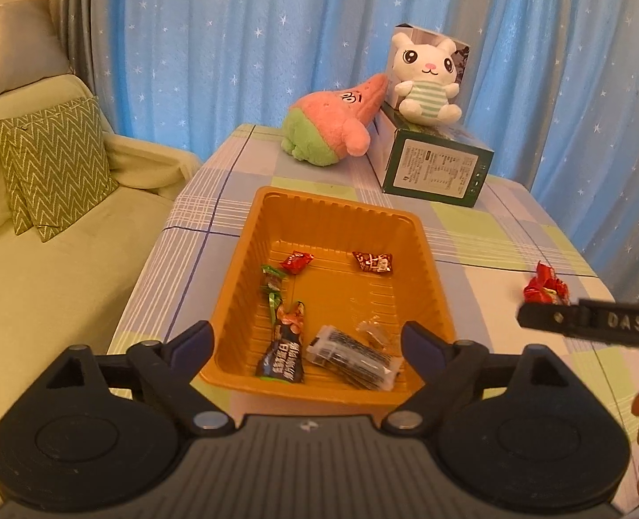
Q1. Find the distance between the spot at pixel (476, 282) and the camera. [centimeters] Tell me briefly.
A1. 45.2 cm.

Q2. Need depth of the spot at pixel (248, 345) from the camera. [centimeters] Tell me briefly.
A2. I'd estimate 31.4 cm.

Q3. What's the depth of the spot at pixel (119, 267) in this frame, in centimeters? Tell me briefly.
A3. I'd estimate 78.4 cm.

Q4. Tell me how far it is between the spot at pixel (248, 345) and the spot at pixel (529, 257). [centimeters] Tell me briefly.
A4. My estimate is 51.7 cm.

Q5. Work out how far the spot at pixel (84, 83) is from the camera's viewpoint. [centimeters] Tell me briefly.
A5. The camera is 96.8 cm from the spot at pixel (84, 83).

